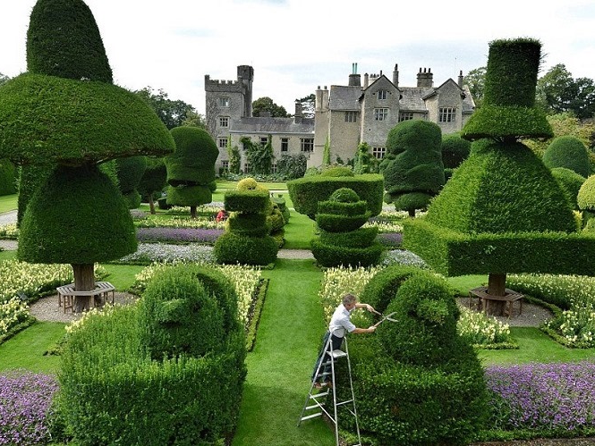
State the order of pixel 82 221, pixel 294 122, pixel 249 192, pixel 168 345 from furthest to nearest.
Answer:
pixel 294 122
pixel 249 192
pixel 82 221
pixel 168 345

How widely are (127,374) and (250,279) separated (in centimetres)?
815

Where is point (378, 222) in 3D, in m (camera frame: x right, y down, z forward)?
(4.59, -0.05, 25.21)

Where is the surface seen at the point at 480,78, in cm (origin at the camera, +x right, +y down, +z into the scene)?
(2833, -2240, 6845)

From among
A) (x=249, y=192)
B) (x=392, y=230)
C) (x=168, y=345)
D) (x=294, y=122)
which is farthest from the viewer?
(x=294, y=122)

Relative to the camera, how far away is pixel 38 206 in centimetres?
1022

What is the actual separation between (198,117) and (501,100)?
71229 millimetres

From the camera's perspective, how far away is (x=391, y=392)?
610 centimetres

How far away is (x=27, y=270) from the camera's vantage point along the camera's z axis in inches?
523

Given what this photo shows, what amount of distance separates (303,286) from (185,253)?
17.8 feet

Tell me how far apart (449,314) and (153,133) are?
7.68 m

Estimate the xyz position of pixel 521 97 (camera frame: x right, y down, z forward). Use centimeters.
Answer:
(547, -306, 1085)

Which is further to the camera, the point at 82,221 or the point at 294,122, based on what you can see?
the point at 294,122

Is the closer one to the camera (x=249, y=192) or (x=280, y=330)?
(x=280, y=330)

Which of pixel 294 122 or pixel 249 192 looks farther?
pixel 294 122

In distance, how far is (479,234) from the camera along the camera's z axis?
10.2 metres

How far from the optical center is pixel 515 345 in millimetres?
9550

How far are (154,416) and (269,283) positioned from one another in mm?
8855

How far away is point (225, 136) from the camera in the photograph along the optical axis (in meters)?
56.0

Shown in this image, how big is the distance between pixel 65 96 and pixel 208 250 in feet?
29.4

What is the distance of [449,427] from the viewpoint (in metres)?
6.06

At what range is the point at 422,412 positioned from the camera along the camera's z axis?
609 centimetres

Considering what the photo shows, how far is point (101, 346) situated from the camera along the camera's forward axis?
6239mm
